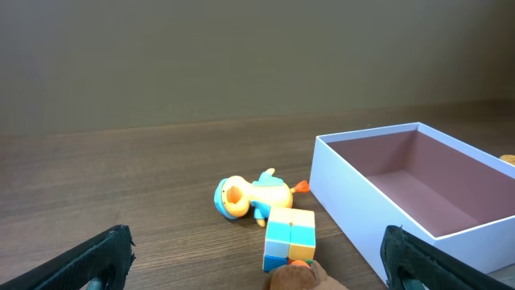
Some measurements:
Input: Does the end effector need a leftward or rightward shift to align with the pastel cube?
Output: right
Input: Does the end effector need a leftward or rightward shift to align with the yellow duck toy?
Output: left
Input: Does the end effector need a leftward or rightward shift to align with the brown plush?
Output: right
